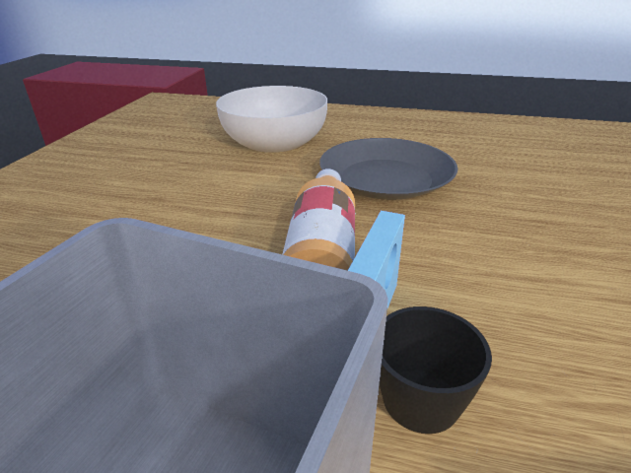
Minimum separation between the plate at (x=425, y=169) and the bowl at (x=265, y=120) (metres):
0.046
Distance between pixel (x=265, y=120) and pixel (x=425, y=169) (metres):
0.228
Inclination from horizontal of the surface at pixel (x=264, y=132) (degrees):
78
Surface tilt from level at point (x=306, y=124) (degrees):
82
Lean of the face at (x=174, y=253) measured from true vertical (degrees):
0
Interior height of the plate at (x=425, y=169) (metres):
0.021
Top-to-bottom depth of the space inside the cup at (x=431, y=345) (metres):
0.050
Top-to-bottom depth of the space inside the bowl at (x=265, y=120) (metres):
0.061
